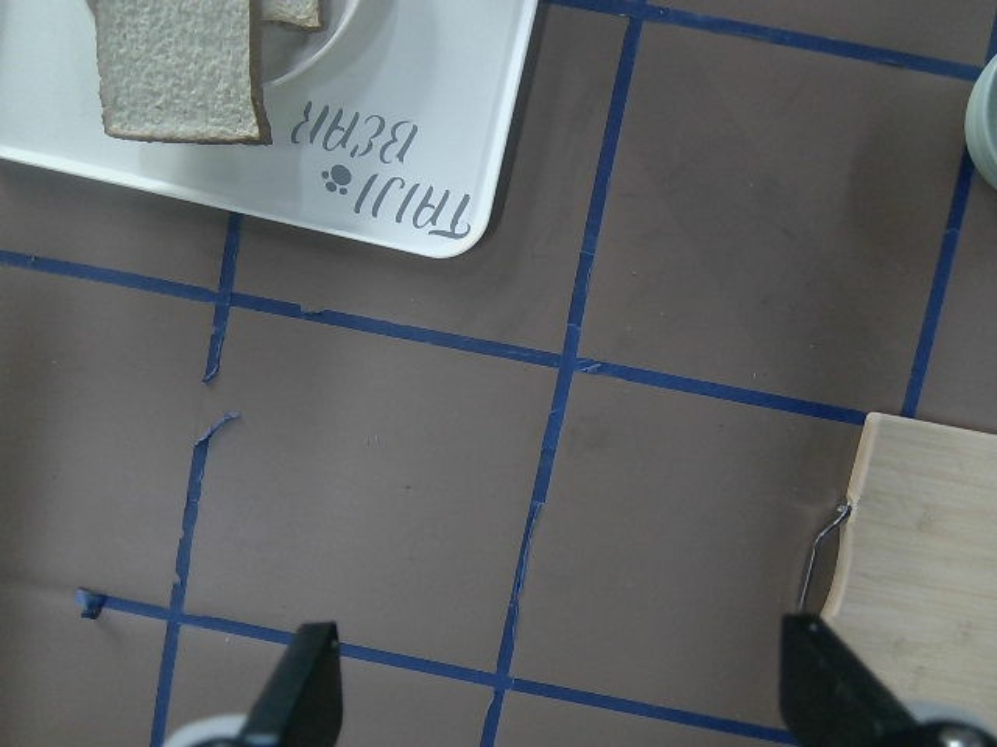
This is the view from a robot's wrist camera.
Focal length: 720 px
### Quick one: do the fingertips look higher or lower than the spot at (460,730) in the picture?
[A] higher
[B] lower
A

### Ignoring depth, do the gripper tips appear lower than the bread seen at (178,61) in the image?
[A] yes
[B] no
A

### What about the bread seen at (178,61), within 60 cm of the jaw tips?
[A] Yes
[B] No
A

